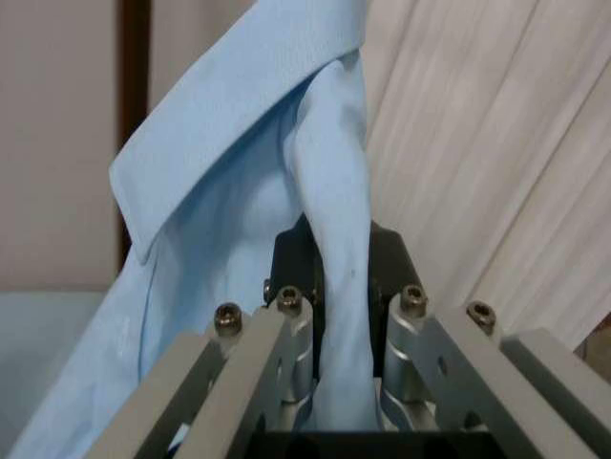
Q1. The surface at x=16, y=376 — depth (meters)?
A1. 0.558 meters, roughly.

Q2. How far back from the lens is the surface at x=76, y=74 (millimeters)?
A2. Roughly 469 millimeters from the viewpoint.

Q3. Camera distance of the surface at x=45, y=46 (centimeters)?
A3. It's roughly 44.2 centimeters from the lens.

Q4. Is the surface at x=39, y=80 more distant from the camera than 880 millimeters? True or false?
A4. False.

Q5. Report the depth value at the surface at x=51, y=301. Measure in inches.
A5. Estimated at 22.5 inches.

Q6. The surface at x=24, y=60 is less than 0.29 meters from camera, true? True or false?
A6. False.

